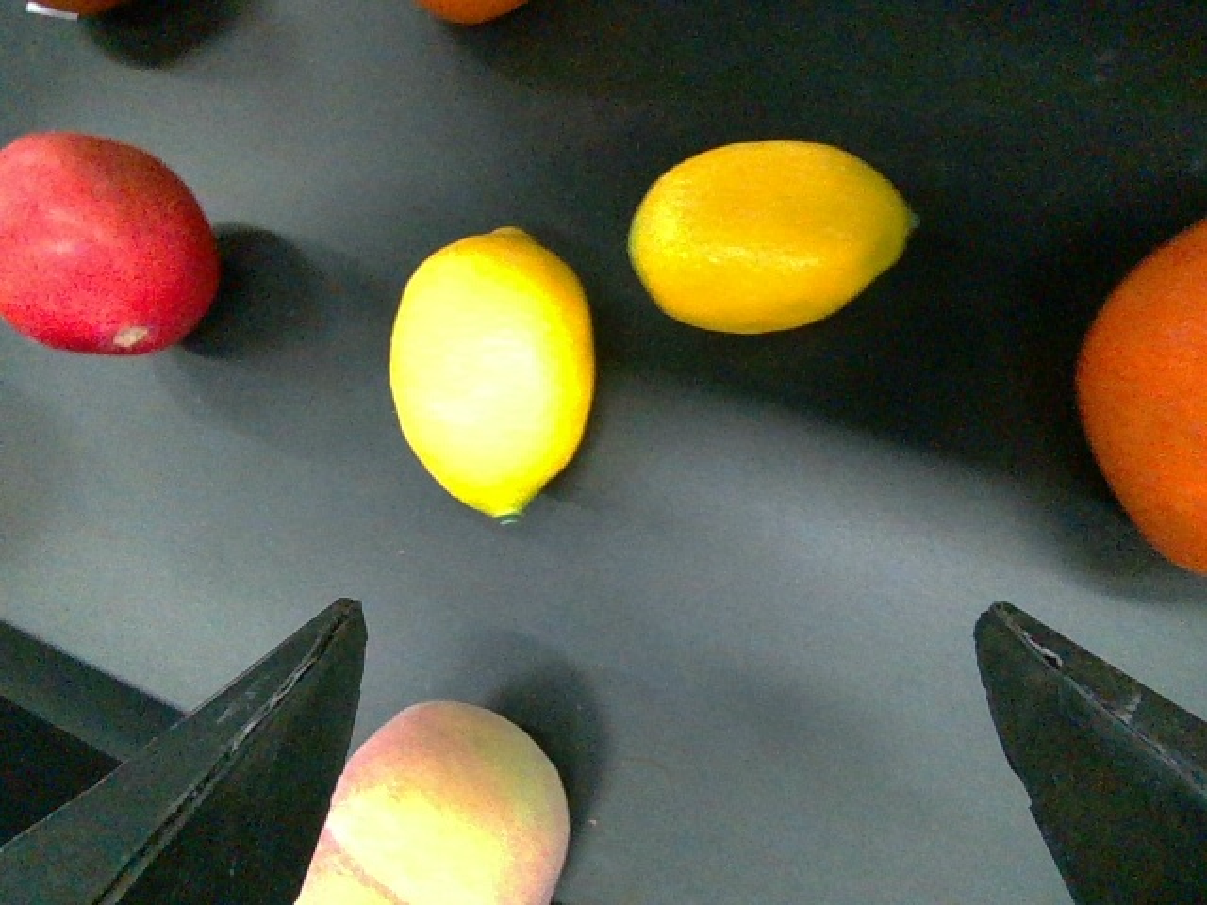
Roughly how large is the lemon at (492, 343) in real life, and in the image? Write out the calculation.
Physical size ≈ 8.9 cm
Endpoints: (492, 232), (492, 515)
Size in the image = 515 − 232 = 283 px
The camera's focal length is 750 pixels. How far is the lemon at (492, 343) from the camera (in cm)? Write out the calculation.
Depth = focal length × physical size ÷ size in the image = 750 × 8.9 ÷ 283 = 23.6 cm
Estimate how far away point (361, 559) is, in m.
0.28
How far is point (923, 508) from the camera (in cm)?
24.1
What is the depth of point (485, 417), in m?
0.22
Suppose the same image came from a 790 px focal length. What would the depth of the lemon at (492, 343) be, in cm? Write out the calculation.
Depth = focal length × physical size ÷ size in the image = 790 × 8.9 ÷ 283 = 24.8 cm
